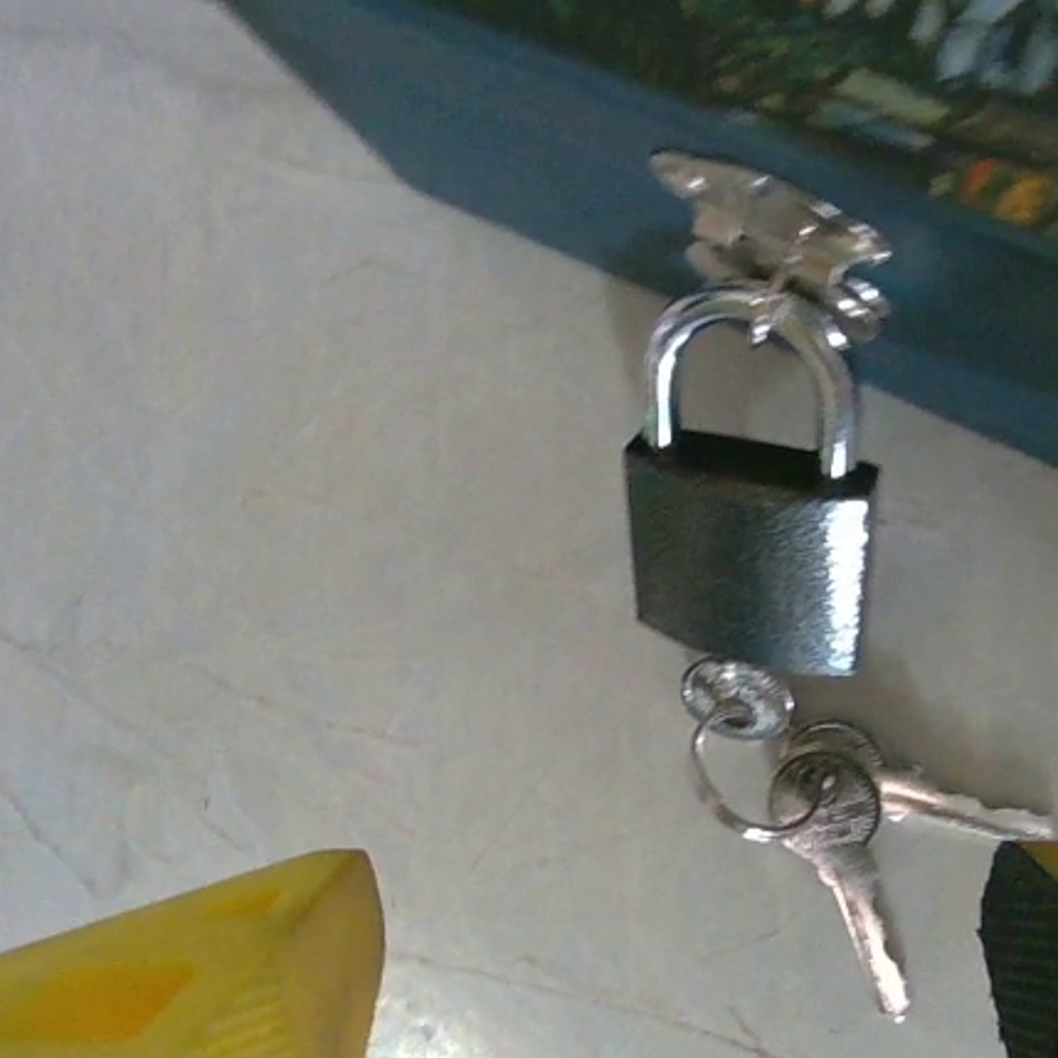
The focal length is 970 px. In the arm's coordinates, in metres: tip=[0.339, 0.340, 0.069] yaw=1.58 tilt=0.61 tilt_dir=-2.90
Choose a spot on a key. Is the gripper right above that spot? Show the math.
Key: pixel (736, 699)
Going straight down, the gripper lands at: (740, 816)
Error right in the picture ~ 0.000 m
Error up in the picture ~ 0.018 m
Picture right, in the arm's axes = (cos(yaw), sin(yaw)) = (cos(1.58), sin(1.58)) = (-0.009, 1.000)
Picture up, in the arm's axes = (-sin(yaw), cos(yaw)) = (-1.000, -0.009)
Move = error right * picture right + error up * picture up = 0.000 * (-0.009, 1.000) + 0.018 * (-1.000, -0.009) = (-0.018, 0.000) m
Target = tip + move = (0.339, 0.340) + (-0.018, 0.000) = (0.321, 0.340) m
Length of the move = sqrt((-0.018)**2 + 0.000**2) = 0.018 m
Lined up (within 0.02 m)? 0.018 < 0.02, so yes
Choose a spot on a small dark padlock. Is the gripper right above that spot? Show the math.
Small dark padlock: pixel (753, 551)
Going straight down, the gripper lands at: (740, 816)
Error right in the picture ~ 0.005 m
Error up in the picture ~ 0.036 m
Picture right, in the arm's axes = (cos(yaw), sin(yaw)) = (cos(1.58), sin(1.58)) = (-0.009, 1.000)
Picture up, in the arm's axes = (-sin(yaw), cos(yaw)) = (-1.000, -0.009)
Move = error right * picture right + error up * picture up = 0.005 * (-0.009, 1.000) + 0.036 * (-1.000, -0.009) = (-0.036, 0.005) m
Target = tip + move = (0.339, 0.340) + (-0.036, 0.005) = (0.303, 0.345) m
Length of the move = sqrt((-0.036)**2 + 0.005**2) = 0.036 m
Lined up (within 0.02 m)? 0.036 >= 0.02, so no
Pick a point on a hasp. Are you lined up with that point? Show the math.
Hasp: pixel (773, 235)
Going straight down, the gripper lands at: (740, 816)
Error right in the picture ~ 0.011 m
Error up in the picture ~ 0.064 m
Picture right, in the arm's axes = (cos(yaw), sin(yaw)) = (cos(1.58), sin(1.58)) = (-0.009, 1.000)
Picture up, in the arm's axes = (-sin(yaw), cos(yaw)) = (-1.000, -0.009)
Move = error right * picture right + error up * picture up = 0.011 * (-0.009, 1.000) + 0.064 * (-1.000, -0.009) = (-0.064, 0.010) m
Target = tip + move = (0.339, 0.340) + (-0.064, 0.010) = (0.275, 0.350) m
Length of the move = sqrt((-0.064)**2 + 0.010**2) = 0.065 m
Lined up (within 0.02 m)? 0.065 >= 0.02, so no
